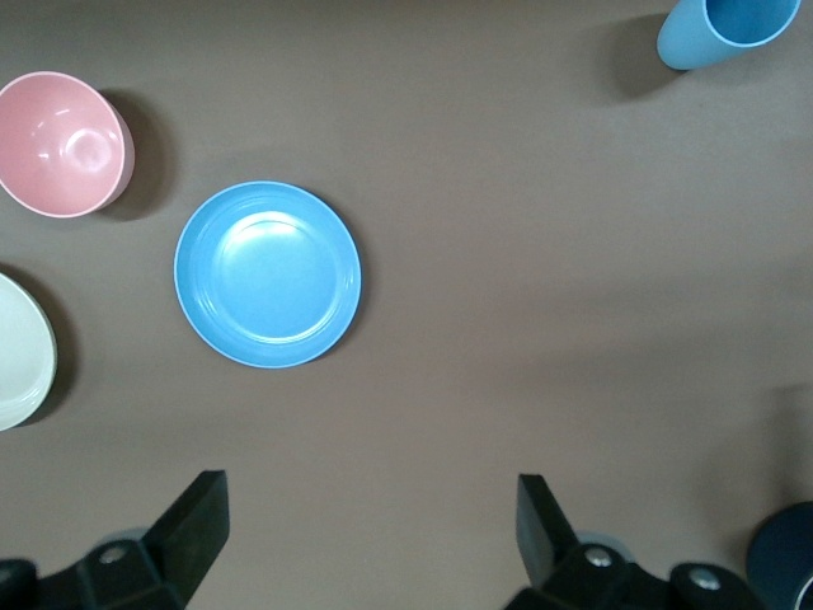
1. Need to align with the blue plate near (269, 273): what's my horizontal and vertical correction?
13.8cm left, 5.2cm up.
2. What's the camera depth reading for the blue plate near (269, 273)?
53.6cm.
